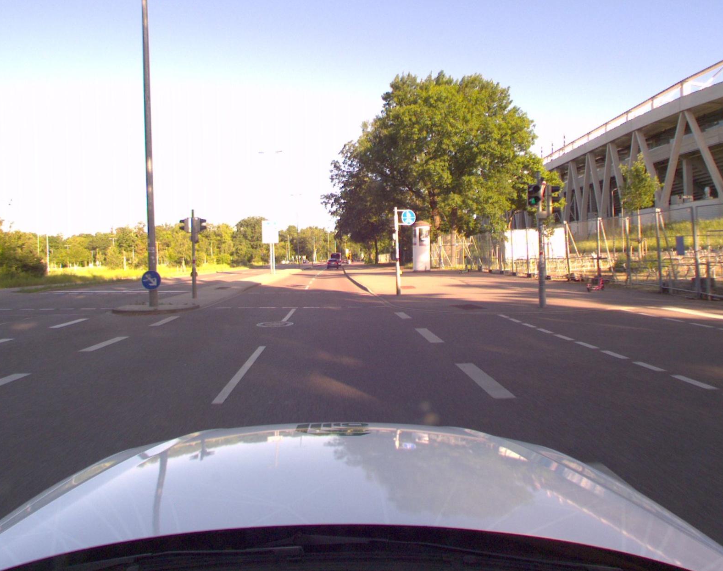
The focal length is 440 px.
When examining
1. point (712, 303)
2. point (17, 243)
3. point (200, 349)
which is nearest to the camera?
point (200, 349)

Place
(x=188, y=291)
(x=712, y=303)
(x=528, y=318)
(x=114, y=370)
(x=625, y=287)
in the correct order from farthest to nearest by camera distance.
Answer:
(x=188, y=291)
(x=625, y=287)
(x=712, y=303)
(x=528, y=318)
(x=114, y=370)

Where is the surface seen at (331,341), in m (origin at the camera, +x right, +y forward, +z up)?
(-0.56, 8.08, -0.99)

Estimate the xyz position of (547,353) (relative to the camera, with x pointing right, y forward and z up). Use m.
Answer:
(2.69, 6.84, -0.96)

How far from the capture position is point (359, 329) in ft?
30.2

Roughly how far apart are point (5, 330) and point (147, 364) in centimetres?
594

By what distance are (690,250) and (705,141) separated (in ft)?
222

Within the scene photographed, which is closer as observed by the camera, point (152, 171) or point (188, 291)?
point (152, 171)

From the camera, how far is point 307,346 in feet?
25.5

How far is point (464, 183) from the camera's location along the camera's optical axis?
135 ft

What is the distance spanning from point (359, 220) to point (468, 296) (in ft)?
172

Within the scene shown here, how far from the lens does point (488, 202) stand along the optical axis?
138 feet

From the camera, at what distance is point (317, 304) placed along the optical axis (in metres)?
15.1

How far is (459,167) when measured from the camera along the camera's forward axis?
136 ft

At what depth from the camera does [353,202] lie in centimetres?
6682

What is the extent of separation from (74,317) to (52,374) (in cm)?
719

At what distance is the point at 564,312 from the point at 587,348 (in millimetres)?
4131

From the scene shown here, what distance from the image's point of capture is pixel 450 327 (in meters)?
9.42

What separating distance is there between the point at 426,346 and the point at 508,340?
1456 mm

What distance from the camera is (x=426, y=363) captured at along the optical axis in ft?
21.2

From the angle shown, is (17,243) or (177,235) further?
(177,235)

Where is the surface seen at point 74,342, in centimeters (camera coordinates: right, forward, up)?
(-559, 829, -109)

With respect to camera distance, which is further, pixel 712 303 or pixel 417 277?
pixel 417 277
